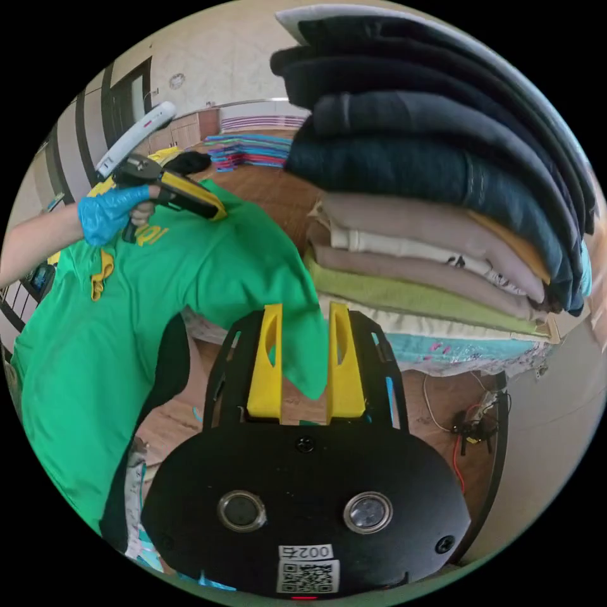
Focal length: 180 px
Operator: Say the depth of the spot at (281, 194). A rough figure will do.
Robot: ~0.38 meters
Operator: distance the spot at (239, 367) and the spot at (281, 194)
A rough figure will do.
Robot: ~0.43 meters
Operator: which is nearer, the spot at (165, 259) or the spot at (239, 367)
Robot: The spot at (239, 367)
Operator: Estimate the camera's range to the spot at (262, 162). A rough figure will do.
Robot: ~0.50 meters
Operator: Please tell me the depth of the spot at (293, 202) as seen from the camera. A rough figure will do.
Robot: ~0.36 meters
